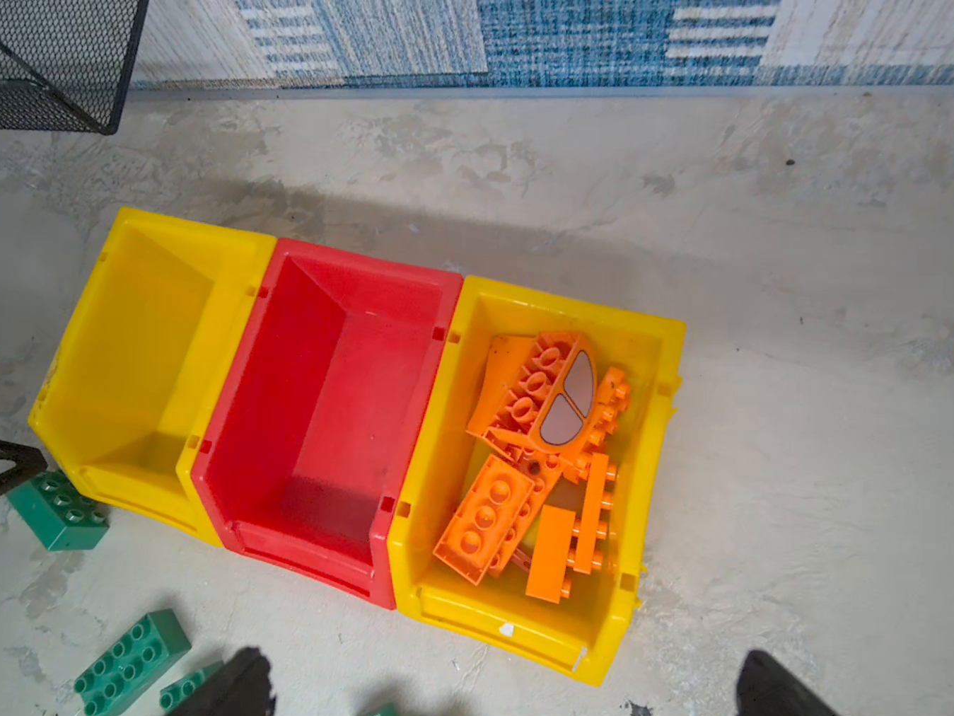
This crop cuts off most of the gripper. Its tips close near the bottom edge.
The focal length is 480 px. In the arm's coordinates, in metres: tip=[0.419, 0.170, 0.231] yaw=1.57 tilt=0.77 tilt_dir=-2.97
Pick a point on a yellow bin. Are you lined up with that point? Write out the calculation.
Yellow bin: pixel (570, 634)
Going straight down, the gripper lands at: (551, 610)
Offset right in the image ~ 0.010 m
Offset up in the image ~ -0.010 m
Image right, in the arm's axes = (cos(yaw), sin(yaw)) = (cos(1.57), sin(1.57)) = (0.001, 1.000)
Image up, in the arm's axes = (-sin(yaw), cos(yaw)) = (-1.000, 0.001)
Move = offset right * image right + offset up * image up = 0.010 * (0.001, 1.000) + (-0.010) * (-1.000, 0.001) = (0.010, 0.010) m
New position = tip + move = (0.419, 0.170) + (0.010, 0.010) = (0.429, 0.180) m
Length of the move = sqrt(0.010**2 + 0.010**2) = 0.014 m
Lined up (within 0.02 m)? 0.014 < 0.02, so yes
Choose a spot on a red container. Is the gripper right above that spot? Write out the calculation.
Red container: pixel (310, 437)
Going straight down, the gripper lands at: (551, 610)
Offset right in the image ~ -0.168 m
Offset up in the image ~ 0.106 m
Image right, in the arm's axes = (cos(yaw), sin(yaw)) = (cos(1.57), sin(1.57)) = (0.001, 1.000)
Image up, in the arm's axes = (-sin(yaw), cos(yaw)) = (-1.000, 0.001)
Move = offset right * image right + offset up * image up = -0.168 * (0.001, 1.000) + 0.106 * (-1.000, 0.001) = (-0.106, -0.168) m
New position = tip + move = (0.419, 0.170) + (-0.106, -0.168) = (0.313, 0.002) m
Length of the move = sqrt((-0.106)**2 + (-0.168)**2) = 0.199 m
Lined up (within 0.02 m)? 0.199 >= 0.02, so no
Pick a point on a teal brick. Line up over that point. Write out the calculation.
Teal brick: pixel (112, 682)
Going straight down, the gripper lands at: (551, 610)
Offset right in the image ~ -0.282 m
Offset up in the image ~ -0.042 m
Image right, in the arm's axes = (cos(yaw), sin(yaw)) = (cos(1.57), sin(1.57)) = (0.001, 1.000)
Image up, in the arm's axes = (-sin(yaw), cos(yaw)) = (-1.000, 0.001)
Move = offset right * image right + offset up * image up = -0.282 * (0.001, 1.000) + (-0.042) * (-1.000, 0.001) = (0.042, -0.282) m
New position = tip + move = (0.419, 0.170) + (0.042, -0.282) = (0.461, -0.112) m
Length of the move = sqrt(0.042**2 + (-0.282)**2) = 0.285 m
Lined up to begin with (within 0.02 m)? 0.285 >= 0.02, so no
